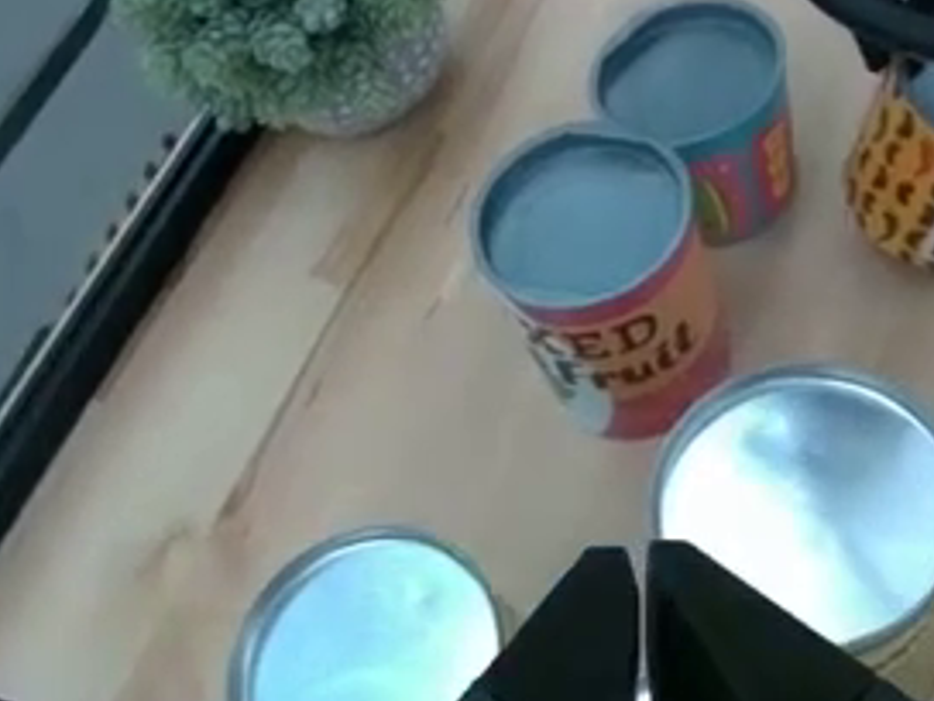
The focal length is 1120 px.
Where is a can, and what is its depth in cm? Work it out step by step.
Position in the image: (592, 256)
Opposite edges: (523, 330), (694, 226)
Apparent size = sqrt((694 - 523)^2 + (330 - 226)^2) = 200 px
Actual size ≈ 5.6 cm
Distance from the camera = focal length * actual size / apparent size = 1120 * 5.6 / 200 = 31.4 cm
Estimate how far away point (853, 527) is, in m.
0.24
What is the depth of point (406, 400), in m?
0.46
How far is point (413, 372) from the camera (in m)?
0.47
